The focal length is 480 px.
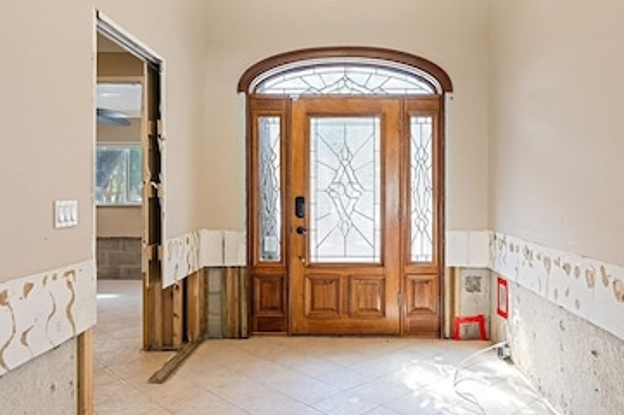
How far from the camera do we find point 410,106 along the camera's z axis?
4.29 meters

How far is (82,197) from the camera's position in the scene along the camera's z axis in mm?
2422

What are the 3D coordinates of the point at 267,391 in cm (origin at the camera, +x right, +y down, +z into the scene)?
(-28, 120, 324)

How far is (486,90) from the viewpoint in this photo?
13.7 feet

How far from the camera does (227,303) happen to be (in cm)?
443

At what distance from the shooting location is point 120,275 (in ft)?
25.6

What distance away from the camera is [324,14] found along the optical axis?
4232mm

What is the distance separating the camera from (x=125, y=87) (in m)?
6.55

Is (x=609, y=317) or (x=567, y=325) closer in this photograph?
(x=609, y=317)

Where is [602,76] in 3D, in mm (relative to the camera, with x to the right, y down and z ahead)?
(1436, -645, 2267)

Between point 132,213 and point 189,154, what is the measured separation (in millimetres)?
4340

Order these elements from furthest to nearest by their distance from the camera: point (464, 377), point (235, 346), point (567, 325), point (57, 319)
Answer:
point (235, 346)
point (464, 377)
point (567, 325)
point (57, 319)

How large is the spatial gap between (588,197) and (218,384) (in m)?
2.58

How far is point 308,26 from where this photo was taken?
14.0ft

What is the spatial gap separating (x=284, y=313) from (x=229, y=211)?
1051mm

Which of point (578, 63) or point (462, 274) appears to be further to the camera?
point (462, 274)

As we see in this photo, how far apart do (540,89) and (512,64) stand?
602 mm

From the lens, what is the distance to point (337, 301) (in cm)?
442

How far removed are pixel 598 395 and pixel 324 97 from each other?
306cm

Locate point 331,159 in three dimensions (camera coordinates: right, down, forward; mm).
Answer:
(186, -435, 4370)

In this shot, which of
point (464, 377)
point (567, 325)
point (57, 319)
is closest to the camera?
point (57, 319)

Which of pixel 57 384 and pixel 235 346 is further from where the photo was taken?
pixel 235 346

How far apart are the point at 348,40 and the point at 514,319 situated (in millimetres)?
2695
